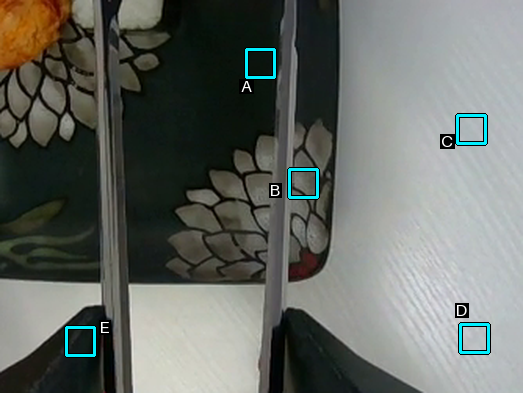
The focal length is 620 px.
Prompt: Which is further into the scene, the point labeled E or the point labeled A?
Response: The point labeled A

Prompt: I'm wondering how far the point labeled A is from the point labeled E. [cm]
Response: 18.8 cm

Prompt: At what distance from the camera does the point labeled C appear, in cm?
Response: 28.6 cm

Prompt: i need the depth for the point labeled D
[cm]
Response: 30.5 cm

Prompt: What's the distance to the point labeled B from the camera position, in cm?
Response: 28.0 cm

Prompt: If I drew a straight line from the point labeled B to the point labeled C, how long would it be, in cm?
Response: 7.9 cm

